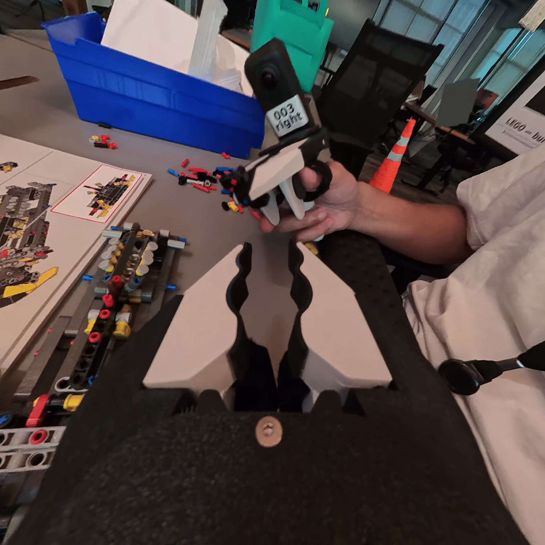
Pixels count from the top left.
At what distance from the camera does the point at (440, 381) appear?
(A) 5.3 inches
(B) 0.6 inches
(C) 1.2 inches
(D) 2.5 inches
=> (D) 2.5 inches
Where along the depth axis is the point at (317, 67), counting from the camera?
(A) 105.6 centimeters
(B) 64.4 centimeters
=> (A) 105.6 centimeters
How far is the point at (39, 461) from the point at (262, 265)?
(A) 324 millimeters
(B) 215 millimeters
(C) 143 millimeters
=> (B) 215 millimeters
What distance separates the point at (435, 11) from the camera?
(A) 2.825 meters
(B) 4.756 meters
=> (B) 4.756 meters
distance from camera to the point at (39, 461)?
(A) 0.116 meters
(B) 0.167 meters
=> (A) 0.116 meters
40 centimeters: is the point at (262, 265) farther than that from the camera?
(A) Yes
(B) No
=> (B) No
